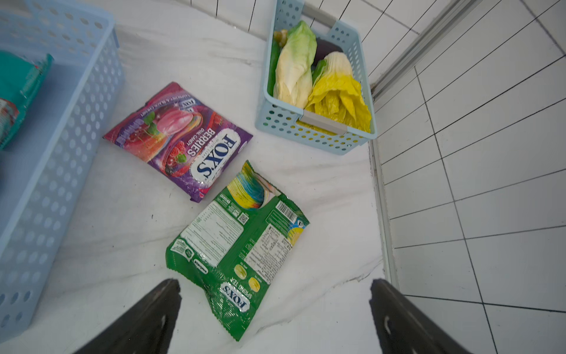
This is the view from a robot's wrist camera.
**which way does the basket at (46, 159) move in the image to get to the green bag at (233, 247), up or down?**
Down.

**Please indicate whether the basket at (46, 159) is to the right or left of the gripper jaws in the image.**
Left.

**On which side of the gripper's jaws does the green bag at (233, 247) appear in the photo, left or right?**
Left.

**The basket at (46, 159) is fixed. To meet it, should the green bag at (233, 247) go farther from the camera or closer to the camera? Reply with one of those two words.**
Closer.

